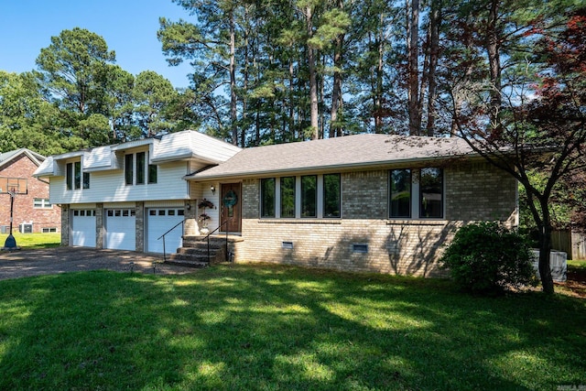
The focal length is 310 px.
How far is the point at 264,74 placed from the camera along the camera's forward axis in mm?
22250

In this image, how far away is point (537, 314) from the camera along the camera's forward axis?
5449 mm

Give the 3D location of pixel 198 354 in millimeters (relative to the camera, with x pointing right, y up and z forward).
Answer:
(-1178, -1981, 3832)

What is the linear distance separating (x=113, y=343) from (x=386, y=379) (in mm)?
3497

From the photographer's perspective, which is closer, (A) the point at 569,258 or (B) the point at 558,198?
(B) the point at 558,198

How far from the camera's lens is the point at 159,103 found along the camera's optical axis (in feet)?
109

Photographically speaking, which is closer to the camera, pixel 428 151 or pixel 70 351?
pixel 70 351

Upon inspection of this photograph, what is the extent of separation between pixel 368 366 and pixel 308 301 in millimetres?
2816

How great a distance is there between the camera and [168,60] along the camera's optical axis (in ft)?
78.0

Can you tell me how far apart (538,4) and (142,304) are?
18845 mm

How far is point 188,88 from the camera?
82.6 ft

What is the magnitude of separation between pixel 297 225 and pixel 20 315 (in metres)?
7.63

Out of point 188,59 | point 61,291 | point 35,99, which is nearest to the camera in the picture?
point 61,291

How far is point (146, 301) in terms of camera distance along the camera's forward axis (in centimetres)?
608

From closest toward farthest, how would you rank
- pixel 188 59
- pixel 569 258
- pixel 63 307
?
1. pixel 63 307
2. pixel 569 258
3. pixel 188 59

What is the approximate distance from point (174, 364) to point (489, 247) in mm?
6417

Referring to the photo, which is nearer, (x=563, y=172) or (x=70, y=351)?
(x=70, y=351)

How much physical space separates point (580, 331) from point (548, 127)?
3.79m

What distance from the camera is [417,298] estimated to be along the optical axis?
6.50 m

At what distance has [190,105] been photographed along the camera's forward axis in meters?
24.9

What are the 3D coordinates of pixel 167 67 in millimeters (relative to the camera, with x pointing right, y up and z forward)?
(-9791, 9969, 23969)

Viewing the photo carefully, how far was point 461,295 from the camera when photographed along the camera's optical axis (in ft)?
22.3

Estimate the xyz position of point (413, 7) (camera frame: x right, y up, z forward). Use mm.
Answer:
(6427, 10020, 16453)
